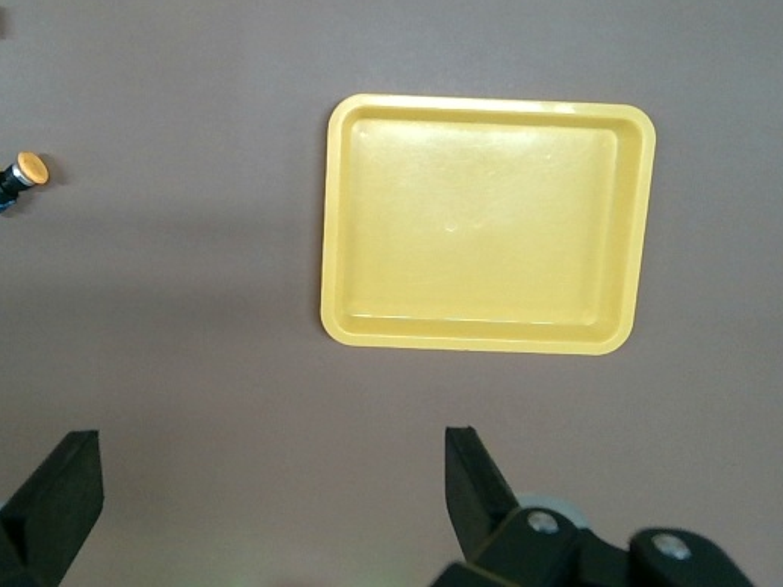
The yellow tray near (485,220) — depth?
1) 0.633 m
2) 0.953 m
1
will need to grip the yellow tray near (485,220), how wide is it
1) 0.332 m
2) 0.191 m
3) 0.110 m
1
